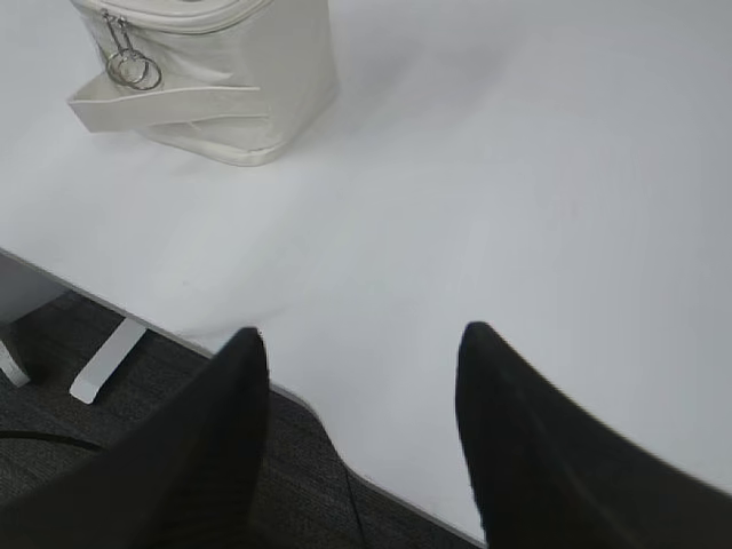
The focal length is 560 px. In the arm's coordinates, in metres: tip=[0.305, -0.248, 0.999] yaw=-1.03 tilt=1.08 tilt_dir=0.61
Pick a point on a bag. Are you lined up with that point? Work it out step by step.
Bag: at (207, 79)
Going straight down, the gripper lands at: (406, 542)
Offset right in the image ≈ -0.120 m
Offset up in the image ≈ 0.289 m
Image right, in the arm's axes = (cos(yaw), sin(yaw)) = (cos(-1.03), sin(-1.03)) = (0.515, -0.857)
Image up, in the arm's axes = (-sin(yaw), cos(yaw)) = (0.857, 0.515)
Move = offset right × image right + offset up × image up = -0.120 × (0.515, -0.857) + 0.289 × (0.857, 0.515) = (0.186, 0.252) m
New position = tip + move = (0.305, -0.248) + (0.186, 0.252) = (0.491, 0.004) m
Length of the move = √(0.186² + 0.252²) = 0.313 m
Lined up (within 0.02 m)? 0.313 ≥ 0.02, so no
